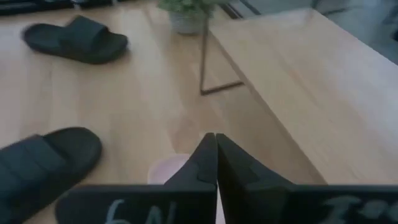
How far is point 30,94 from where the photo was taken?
0.39m

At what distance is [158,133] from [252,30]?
8.76 inches

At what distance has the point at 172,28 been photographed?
1.795 ft

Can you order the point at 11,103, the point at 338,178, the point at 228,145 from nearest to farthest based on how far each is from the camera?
the point at 228,145 → the point at 338,178 → the point at 11,103

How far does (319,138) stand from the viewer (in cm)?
18.4

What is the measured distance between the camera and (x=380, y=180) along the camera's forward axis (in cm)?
16.2

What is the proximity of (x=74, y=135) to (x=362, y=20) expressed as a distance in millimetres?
3115

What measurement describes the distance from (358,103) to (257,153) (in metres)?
0.16

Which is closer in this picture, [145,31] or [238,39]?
[238,39]

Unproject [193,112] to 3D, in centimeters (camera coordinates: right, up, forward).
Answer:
(-1.0, -0.2, 38.0)

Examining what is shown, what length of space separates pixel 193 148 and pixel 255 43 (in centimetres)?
18.6

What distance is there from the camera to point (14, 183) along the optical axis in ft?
0.75

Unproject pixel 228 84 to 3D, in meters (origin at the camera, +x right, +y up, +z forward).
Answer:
(0.063, 0.055, 0.427)

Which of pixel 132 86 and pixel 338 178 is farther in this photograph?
pixel 132 86

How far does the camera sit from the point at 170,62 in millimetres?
463

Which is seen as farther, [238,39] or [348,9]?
[348,9]

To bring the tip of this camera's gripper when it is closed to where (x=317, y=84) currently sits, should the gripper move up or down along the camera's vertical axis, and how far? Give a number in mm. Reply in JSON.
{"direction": "up", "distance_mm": 48}

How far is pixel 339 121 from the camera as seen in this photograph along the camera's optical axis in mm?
197

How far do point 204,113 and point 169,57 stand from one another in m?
0.18

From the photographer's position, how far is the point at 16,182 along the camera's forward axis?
231mm

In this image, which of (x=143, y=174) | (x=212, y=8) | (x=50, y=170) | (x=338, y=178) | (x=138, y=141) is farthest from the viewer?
(x=212, y=8)

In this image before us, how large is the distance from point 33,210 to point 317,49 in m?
0.43

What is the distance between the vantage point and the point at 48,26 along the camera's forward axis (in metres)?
0.48

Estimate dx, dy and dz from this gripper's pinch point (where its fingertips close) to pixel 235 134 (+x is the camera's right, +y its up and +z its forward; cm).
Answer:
(5.6, -2.3, 24.4)

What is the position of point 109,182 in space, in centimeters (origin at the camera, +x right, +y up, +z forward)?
(-13.1, -10.5, 29.6)

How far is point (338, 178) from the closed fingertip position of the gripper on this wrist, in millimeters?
122

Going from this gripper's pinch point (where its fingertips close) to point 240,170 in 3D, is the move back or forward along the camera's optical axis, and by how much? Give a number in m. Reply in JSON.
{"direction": "back", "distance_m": 0.043}
